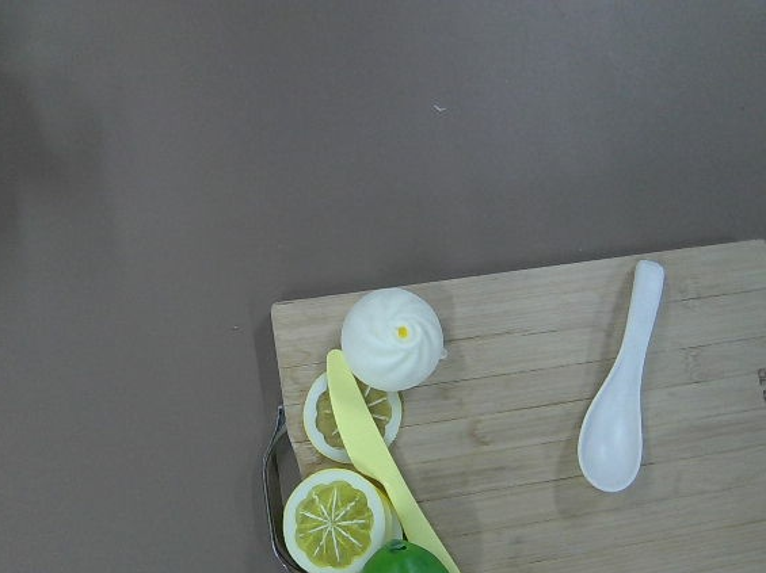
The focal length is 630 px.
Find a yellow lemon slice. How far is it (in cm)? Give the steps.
Location: (334, 511)
Endpoints: (284, 524), (385, 524)
Size in the image = 385 - 284 = 101 px
Real size ≈ 5.6 cm
Depth = focal length * real size / size in the image = 630 * 5.6 / 101 = 34.9 cm
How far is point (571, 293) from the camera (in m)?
0.40
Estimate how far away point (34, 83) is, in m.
0.40
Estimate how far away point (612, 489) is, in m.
0.37
